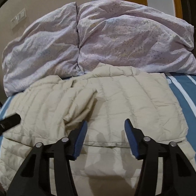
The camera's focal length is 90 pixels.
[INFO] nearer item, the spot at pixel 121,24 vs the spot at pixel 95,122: The spot at pixel 95,122
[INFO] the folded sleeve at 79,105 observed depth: 7 in
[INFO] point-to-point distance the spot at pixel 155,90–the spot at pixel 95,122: 6 in
